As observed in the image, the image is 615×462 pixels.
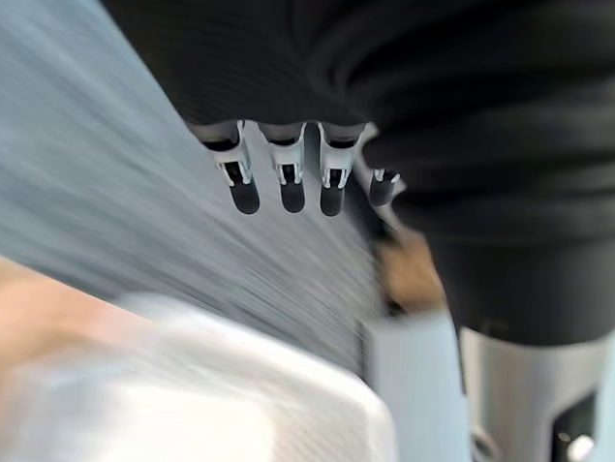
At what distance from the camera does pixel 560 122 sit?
46mm

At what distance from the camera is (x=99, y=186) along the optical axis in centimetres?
49.5

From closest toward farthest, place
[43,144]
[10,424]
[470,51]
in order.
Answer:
1. [470,51]
2. [10,424]
3. [43,144]

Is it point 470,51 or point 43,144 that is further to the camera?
point 43,144

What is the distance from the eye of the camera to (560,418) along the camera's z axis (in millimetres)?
74

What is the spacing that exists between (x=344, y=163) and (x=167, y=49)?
119 millimetres

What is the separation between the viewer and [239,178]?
6.46 inches

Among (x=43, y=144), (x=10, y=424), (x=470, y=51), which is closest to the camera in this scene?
(x=470, y=51)

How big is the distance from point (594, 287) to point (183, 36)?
106 mm

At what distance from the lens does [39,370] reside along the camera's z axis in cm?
24.2

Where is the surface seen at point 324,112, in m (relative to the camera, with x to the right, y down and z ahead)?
(0.005, -0.032, 0.081)

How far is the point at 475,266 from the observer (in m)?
0.064

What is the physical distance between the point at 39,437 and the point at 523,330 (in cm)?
33.7

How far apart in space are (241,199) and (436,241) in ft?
0.436

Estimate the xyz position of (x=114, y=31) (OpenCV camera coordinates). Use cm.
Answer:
(-37.5, -38.8, 58.9)

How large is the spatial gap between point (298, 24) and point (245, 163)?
10.4 cm

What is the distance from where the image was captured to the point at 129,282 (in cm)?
49.7

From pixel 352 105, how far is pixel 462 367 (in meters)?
0.085

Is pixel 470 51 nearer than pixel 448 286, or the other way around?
pixel 470 51

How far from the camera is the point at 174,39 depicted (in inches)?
2.59

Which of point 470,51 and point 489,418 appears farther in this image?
point 489,418

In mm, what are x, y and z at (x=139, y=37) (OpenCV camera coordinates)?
(-38, -44, 69)

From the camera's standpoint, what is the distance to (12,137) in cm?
41.4
